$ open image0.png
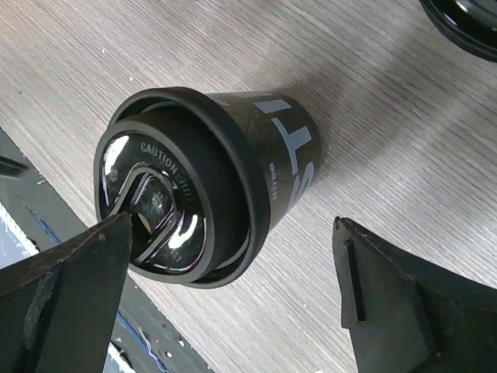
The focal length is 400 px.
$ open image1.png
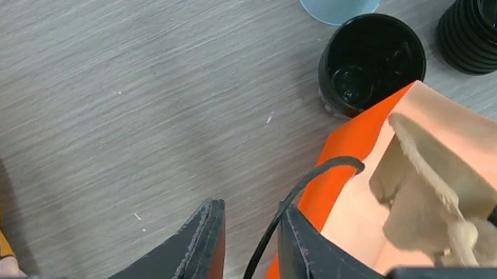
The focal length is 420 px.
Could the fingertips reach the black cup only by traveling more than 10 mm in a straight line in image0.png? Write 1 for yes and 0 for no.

1

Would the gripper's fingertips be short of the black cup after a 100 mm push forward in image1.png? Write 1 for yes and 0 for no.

1

